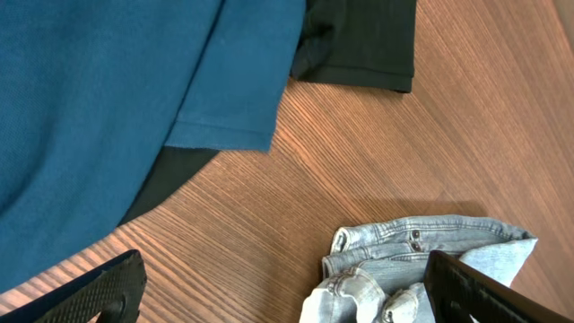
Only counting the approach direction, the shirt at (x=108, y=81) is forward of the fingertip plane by 10.6 cm.
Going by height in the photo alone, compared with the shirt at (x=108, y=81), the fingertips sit lower.
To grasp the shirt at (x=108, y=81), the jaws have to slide left.
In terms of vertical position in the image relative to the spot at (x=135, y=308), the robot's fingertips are further up.
